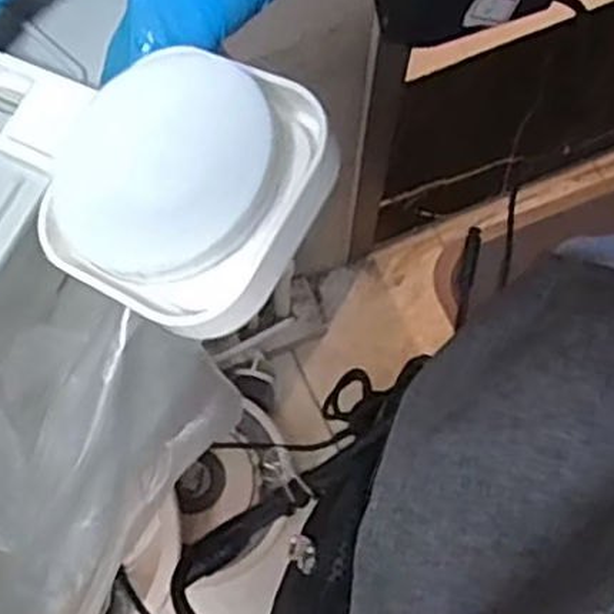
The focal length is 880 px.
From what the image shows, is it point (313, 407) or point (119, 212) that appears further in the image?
point (313, 407)

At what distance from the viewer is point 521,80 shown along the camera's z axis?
5.093 ft

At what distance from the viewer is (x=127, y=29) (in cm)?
23.2

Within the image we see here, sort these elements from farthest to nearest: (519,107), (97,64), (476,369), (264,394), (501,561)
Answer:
1. (519,107)
2. (264,394)
3. (476,369)
4. (501,561)
5. (97,64)

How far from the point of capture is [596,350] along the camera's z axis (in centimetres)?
27.8

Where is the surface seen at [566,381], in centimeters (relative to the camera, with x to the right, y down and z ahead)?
(8.2, 2.4, 28.3)

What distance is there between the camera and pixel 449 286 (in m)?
1.436

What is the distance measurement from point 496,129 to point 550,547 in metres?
1.439

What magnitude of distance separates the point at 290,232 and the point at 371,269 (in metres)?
1.235

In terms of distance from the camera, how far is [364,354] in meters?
1.407

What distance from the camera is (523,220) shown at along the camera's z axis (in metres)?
1.477

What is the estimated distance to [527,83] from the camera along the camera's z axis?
61.25 inches

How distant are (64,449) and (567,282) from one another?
18.5 centimetres

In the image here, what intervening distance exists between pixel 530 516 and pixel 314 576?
0.140m

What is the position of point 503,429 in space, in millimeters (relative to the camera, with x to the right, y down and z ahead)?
(66, 41, 301)

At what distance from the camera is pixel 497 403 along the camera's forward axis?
12.10 inches

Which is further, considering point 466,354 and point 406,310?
point 406,310

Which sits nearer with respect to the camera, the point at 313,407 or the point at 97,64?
the point at 97,64

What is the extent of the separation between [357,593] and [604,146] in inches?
50.31

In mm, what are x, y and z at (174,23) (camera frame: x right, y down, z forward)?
(-35, -75, 232)

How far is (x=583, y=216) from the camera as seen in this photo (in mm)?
1498

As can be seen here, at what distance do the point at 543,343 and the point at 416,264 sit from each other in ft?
3.748

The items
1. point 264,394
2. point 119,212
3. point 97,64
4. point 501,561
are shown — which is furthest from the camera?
point 264,394
